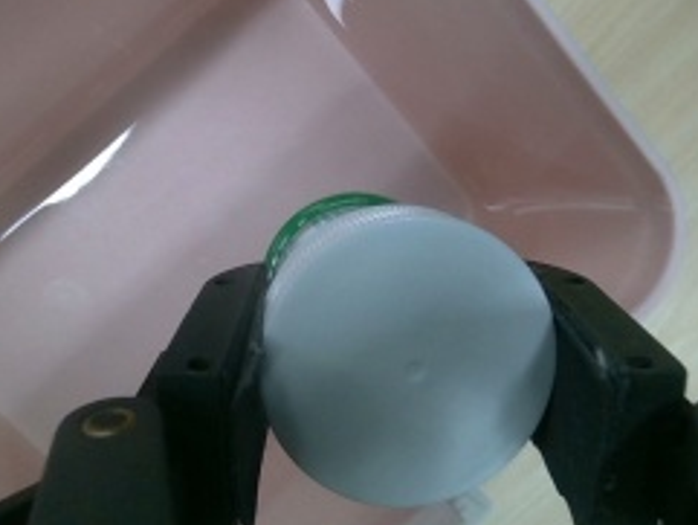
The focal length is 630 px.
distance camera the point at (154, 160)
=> 0.251 meters.
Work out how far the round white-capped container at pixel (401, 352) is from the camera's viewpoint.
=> 0.087 meters.
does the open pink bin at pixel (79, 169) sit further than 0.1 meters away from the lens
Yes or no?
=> Yes.
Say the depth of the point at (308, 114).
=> 0.260 meters.
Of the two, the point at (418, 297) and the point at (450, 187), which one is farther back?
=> The point at (450, 187).
